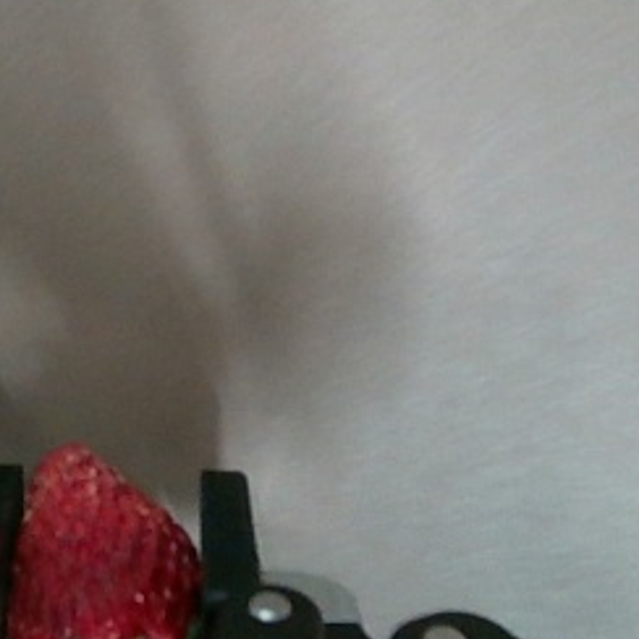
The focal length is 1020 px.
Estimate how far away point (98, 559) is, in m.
0.13
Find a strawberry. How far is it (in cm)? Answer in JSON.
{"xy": [103, 603], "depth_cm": 12.5}
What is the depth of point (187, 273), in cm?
15.3
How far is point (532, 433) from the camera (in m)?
0.16
